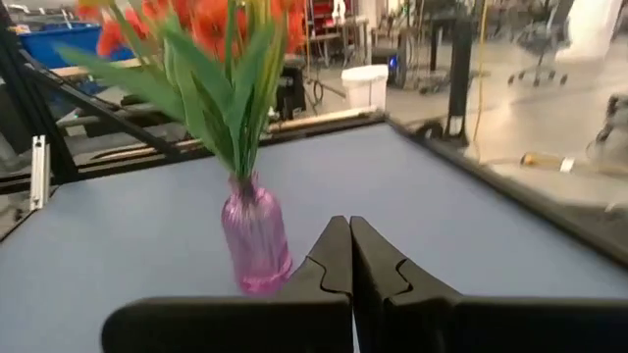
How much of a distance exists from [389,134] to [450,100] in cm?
223.7

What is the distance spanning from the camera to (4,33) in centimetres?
54.6

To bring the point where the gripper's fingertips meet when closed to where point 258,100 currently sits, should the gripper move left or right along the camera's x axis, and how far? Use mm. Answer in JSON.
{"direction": "left", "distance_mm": 60}

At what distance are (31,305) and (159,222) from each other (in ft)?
0.569

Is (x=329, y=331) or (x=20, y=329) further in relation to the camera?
(x=20, y=329)

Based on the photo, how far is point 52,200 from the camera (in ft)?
1.974

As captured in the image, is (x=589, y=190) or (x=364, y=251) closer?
(x=364, y=251)

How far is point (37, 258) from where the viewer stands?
43.5cm

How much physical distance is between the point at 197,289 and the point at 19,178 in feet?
2.048

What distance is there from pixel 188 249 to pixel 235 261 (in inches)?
5.06

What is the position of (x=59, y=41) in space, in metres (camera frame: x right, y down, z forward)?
(-1.600, -0.847, 1.939)

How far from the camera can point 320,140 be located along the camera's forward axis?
749 millimetres

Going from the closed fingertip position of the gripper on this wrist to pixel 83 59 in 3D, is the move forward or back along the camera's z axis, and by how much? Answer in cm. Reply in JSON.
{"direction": "forward", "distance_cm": 7.7}

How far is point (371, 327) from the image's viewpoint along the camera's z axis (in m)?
0.072

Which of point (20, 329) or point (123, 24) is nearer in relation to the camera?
point (123, 24)

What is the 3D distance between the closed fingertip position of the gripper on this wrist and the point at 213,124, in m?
0.185

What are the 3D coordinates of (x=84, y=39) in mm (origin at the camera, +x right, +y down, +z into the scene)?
(-1469, -875, 1974)

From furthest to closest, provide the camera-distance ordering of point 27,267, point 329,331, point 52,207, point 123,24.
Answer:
point 52,207
point 27,267
point 123,24
point 329,331

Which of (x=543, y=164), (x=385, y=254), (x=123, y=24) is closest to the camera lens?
(x=385, y=254)

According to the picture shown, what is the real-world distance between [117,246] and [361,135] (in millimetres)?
529

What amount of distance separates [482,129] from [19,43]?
3180 mm

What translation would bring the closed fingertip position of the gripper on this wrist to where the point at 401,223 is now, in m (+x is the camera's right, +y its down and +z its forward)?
(0.101, 0.041, 0.314)

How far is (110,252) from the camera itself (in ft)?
1.408

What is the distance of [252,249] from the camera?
1.020ft

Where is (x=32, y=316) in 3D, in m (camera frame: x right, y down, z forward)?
(-0.307, 0.148, 0.338)

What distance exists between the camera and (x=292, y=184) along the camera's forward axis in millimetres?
558

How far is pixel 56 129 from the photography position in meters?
0.635
